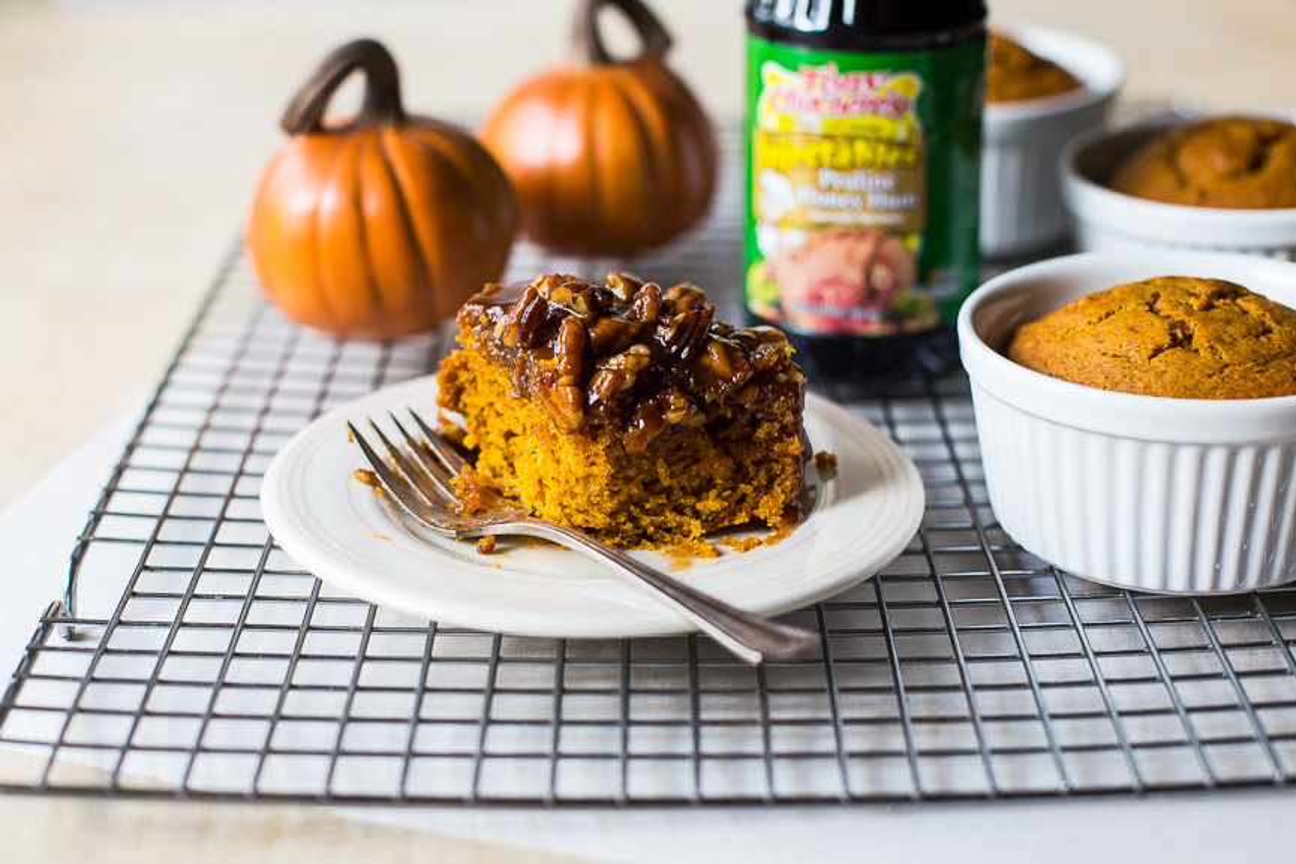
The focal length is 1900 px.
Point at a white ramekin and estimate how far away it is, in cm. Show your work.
Position in the image: (1040, 144)
Edge pixels: (998, 255), (1079, 36)
Apparent size = sqrt((1079 - 998)^2 + (255 - 36)^2) = 233 px
Actual size ≈ 8.0 cm
Distance from the camera = focal length * actual size / apparent size = 1900 * 8.0 / 233 = 65.2 cm
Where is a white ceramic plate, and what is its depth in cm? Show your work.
Position in the image: (562, 575)
Edge pixels: (270, 530), (908, 539)
Apparent size = sqrt((908 - 270)^2 + (539 - 530)^2) = 638 px
Actual size ≈ 14.6 cm
Distance from the camera = focal length * actual size / apparent size = 1900 * 14.6 / 638 = 43.5 cm
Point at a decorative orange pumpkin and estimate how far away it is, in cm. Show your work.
Position in the image: (376, 210)
Edge pixels: (325, 60), (418, 330)
Apparent size = sqrt((418 - 325)^2 + (330 - 60)^2) = 286 px
Actual size ≈ 8.7 cm
Distance from the camera = focal length * actual size / apparent size = 1900 * 8.7 / 286 = 57.8 cm
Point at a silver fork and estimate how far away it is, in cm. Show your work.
Position in the image: (508, 517)
Edge pixels: (351, 432), (809, 652)
Apparent size = sqrt((809 - 351)^2 + (652 - 432)^2) = 508 px
Actual size ≈ 11.9 cm
Distance from the camera = focal length * actual size / apparent size = 1900 * 11.9 / 508 = 44.5 cm
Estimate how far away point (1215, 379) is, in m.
0.442
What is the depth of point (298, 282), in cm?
57.9
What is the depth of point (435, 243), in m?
0.576
